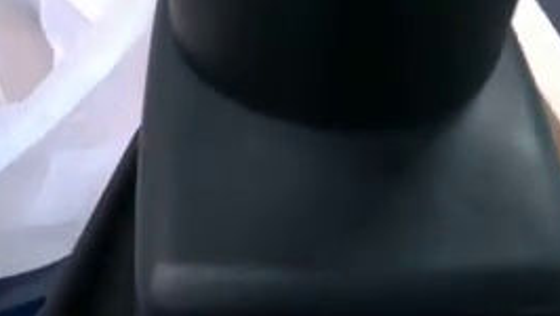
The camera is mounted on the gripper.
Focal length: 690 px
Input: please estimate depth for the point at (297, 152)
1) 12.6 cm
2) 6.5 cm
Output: 2) 6.5 cm
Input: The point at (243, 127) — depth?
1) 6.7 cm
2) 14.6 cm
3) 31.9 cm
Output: 1) 6.7 cm
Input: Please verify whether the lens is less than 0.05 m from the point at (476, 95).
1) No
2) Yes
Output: 1) No
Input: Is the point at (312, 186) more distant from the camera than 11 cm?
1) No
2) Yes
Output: 1) No
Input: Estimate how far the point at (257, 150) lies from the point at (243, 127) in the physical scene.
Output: 0.3 cm.
